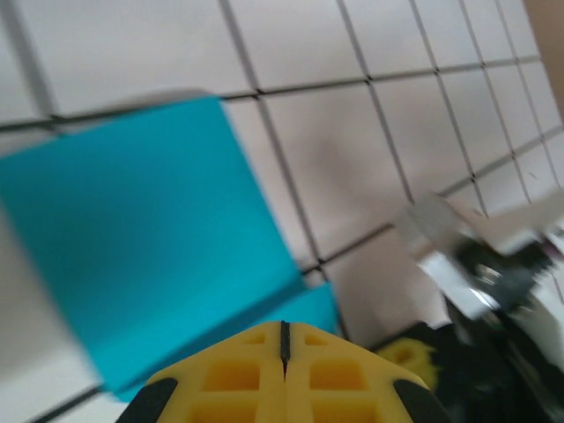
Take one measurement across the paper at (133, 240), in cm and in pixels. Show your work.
True size ≈ 9.8 cm
Endpoints: (45, 282), (255, 184)
Apparent size = √((255 - 45)² + (282 - 184)²) = 232 px
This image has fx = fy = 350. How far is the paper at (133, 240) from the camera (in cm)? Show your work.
Distance from the camera = focal length × true size / apparent size = 350 × 9.8 / 232 = 14.8 cm
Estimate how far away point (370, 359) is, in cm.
6.9
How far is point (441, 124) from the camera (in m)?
0.295
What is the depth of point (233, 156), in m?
0.174
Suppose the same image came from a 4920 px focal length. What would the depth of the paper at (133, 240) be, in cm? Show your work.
Distance from the camera = focal length × true size / apparent size = 4920 × 9.8 / 232 = 207.8 cm
